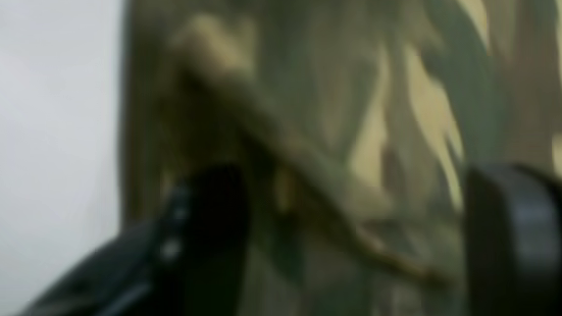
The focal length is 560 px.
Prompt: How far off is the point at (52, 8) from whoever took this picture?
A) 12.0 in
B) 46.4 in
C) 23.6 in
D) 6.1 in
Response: D

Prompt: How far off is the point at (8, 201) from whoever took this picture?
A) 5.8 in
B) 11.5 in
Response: A

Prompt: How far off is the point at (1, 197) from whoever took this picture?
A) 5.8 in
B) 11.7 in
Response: A

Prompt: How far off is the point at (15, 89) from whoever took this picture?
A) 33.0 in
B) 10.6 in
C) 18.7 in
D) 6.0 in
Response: D

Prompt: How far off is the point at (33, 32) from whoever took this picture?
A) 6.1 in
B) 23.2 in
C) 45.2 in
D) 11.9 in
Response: A

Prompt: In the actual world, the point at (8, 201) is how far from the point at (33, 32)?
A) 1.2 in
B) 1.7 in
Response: B

